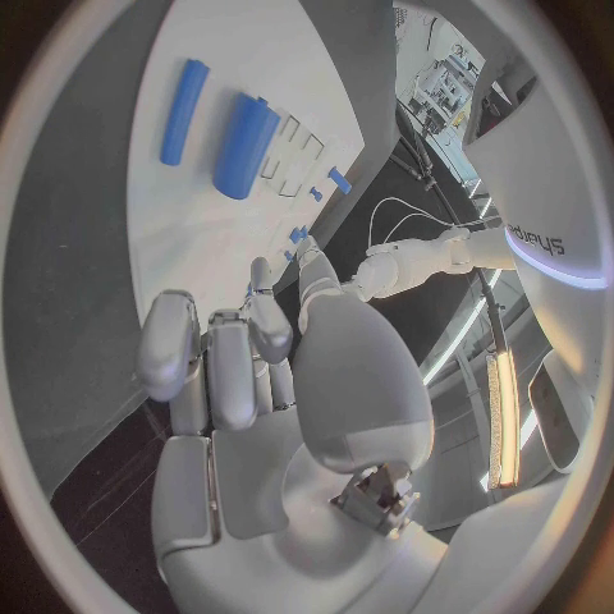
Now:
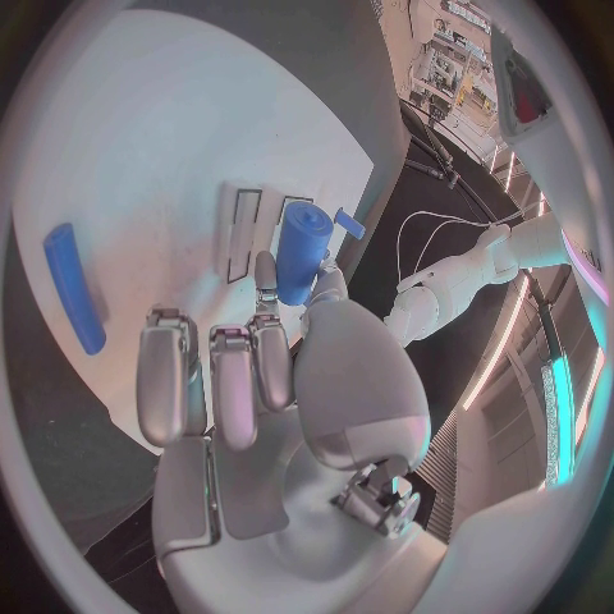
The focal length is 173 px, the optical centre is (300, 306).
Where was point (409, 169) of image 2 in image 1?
[393, 163]
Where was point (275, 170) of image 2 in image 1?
[309, 115]
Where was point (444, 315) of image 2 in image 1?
[402, 281]
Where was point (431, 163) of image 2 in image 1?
[413, 164]
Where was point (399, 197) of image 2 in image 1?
[379, 184]
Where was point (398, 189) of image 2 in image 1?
[379, 177]
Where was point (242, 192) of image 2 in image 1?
[294, 116]
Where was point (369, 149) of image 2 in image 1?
[365, 130]
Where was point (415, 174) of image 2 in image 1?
[396, 169]
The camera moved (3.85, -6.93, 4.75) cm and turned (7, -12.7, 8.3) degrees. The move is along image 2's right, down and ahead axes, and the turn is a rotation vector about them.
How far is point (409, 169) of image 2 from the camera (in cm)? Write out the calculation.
In image 1: (393, 163)
Lens distortion: too large to triangulate
Depth by eye ~ 51.0 cm
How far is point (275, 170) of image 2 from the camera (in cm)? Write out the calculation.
In image 1: (309, 115)
Lens distortion: too large to triangulate
Depth by eye ~ 11.1 cm
